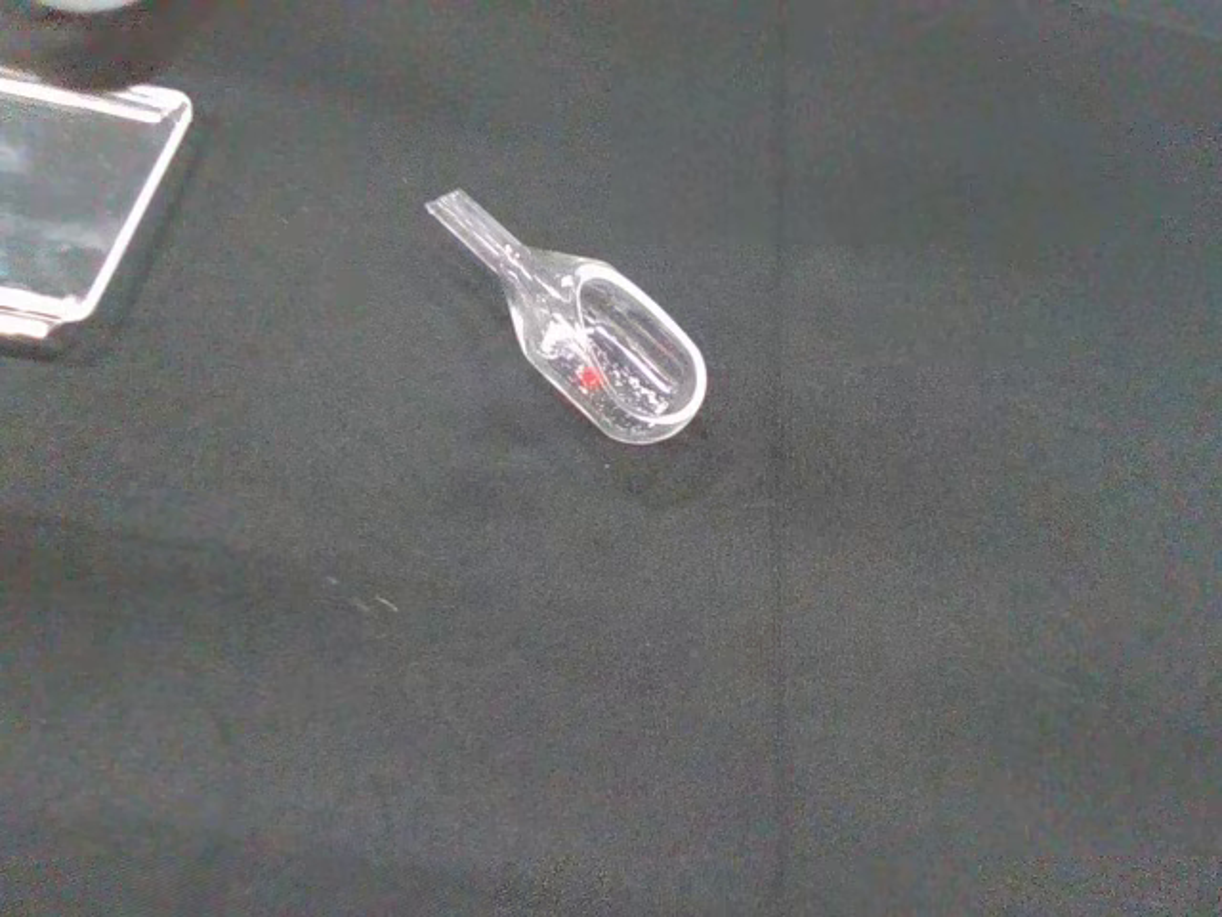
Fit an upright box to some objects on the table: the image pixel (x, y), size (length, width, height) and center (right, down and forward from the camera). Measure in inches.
1. clear plastic scoop: [594, 335]; [4.0, 1.1, 1.0]; [-0.7, -1.7, 13.0] in

